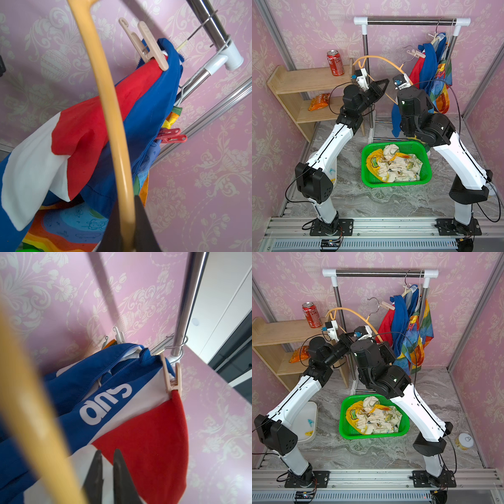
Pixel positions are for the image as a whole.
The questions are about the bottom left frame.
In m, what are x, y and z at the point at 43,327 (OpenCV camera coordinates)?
(-0.202, -0.116, 0.321)

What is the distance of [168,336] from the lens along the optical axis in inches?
31.73

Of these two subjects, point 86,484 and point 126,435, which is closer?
point 86,484

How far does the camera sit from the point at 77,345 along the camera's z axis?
0.434 metres

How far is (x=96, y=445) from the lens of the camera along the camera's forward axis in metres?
0.182

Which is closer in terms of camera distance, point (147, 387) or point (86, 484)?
point (86, 484)

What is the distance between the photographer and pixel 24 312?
27.1 centimetres

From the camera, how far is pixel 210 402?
71.7 cm

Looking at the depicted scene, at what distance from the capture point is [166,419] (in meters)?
0.209

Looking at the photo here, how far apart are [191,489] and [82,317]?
747mm

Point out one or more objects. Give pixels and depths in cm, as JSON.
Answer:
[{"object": "beige clothespin", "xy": [178, 376], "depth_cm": 23.8}]

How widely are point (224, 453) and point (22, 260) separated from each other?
87.2 centimetres

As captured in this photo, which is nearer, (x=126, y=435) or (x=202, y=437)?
(x=126, y=435)

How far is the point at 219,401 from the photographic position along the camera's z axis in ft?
2.340

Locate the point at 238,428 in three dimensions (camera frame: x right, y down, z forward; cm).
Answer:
(47.1, 20.3, 67.2)

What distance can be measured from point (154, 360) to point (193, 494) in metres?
0.628

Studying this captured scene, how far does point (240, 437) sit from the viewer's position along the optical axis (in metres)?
0.661

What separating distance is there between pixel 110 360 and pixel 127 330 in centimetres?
25.0
